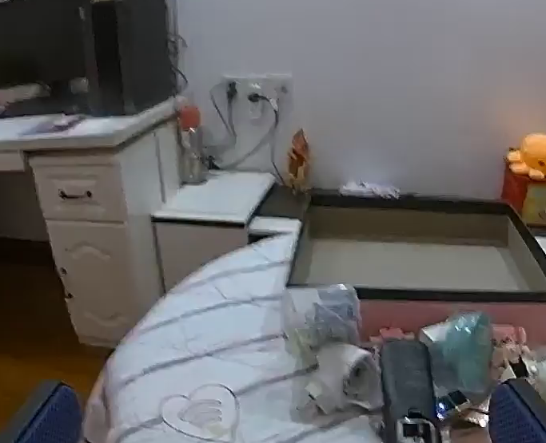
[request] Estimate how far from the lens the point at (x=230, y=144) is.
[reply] 1.73 m
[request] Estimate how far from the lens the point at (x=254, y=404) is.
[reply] 0.38 m
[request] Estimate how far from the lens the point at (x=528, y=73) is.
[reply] 1.42 m
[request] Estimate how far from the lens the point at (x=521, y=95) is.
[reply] 1.45 m
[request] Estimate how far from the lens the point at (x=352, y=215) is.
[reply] 0.65 m
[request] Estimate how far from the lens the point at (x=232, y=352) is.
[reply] 0.44 m
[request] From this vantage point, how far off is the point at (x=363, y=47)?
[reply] 1.51 m
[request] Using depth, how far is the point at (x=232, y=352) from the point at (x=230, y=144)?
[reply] 1.35 m
